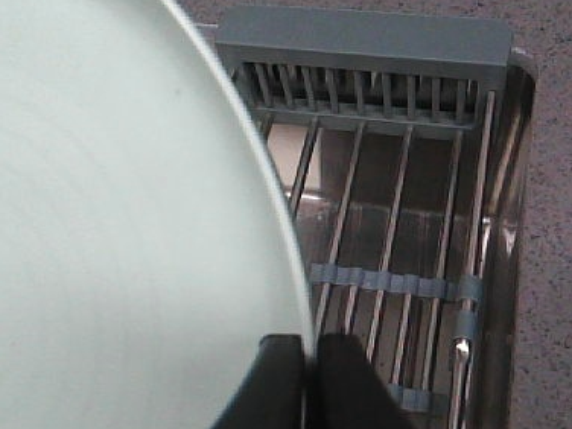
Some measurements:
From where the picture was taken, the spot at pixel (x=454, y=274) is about 47cm away.
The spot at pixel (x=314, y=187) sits 52cm from the camera.
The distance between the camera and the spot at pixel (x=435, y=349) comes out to 45cm.
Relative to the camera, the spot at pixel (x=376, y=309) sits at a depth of 47cm.
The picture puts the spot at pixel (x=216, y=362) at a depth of 15cm.
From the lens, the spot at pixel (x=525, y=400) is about 35cm away.
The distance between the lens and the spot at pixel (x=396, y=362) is 45cm.
